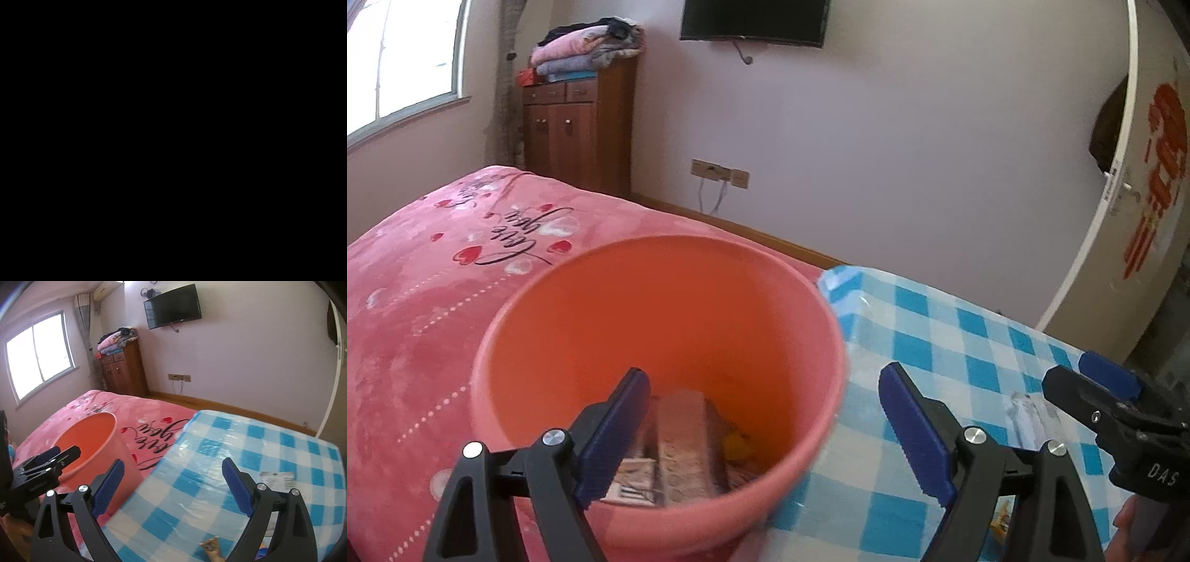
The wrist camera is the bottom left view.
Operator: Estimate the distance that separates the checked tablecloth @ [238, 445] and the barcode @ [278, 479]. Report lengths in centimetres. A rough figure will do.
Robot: 15 cm
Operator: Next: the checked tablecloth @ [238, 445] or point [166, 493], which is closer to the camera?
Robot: Point [166, 493]
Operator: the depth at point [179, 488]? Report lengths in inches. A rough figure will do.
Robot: 10 in
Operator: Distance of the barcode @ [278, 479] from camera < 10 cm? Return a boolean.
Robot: False
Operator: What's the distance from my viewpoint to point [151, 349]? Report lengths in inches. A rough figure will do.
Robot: 65 in
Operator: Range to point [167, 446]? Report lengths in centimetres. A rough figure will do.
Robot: 51 cm
